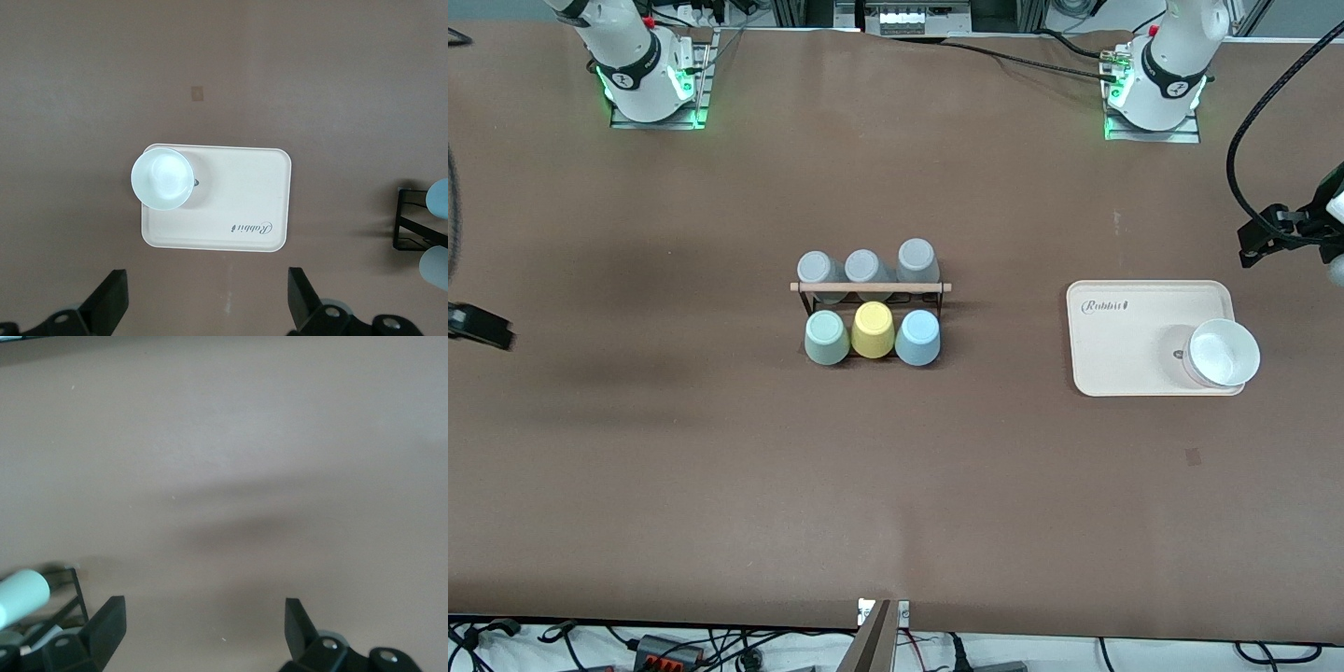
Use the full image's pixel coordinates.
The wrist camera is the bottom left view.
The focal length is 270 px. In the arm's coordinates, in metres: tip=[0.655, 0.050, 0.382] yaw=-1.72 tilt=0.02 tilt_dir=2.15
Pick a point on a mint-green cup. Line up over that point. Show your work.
Mint-green cup: pixel (20, 593)
Spot straight below the gripper: (222, 510)
Error right in the picture ≈ -0.333 m
Error up in the picture ≈ -0.119 m
Picture right, in the arm's axes = (cos(yaw), sin(yaw)) = (cos(-1.72), sin(-1.72)) = (-0.149, -0.989)
Picture up, in the arm's axes = (-sin(yaw), cos(yaw)) = (0.989, -0.149)
Move = error right × picture right + error up × picture up = -0.333 × (-0.149, -0.989) + (-0.119) × (0.989, -0.149) = (-0.068, 0.347) m
Goal = tip + move = (0.655, 0.050) + (-0.068, 0.347) = (0.587, 0.397) m
Distance to move = √((-0.068)² + 0.347²) = 0.354 m
Lined up before moving (within 0.02 m)? 0.354 ≥ 0.02, so no
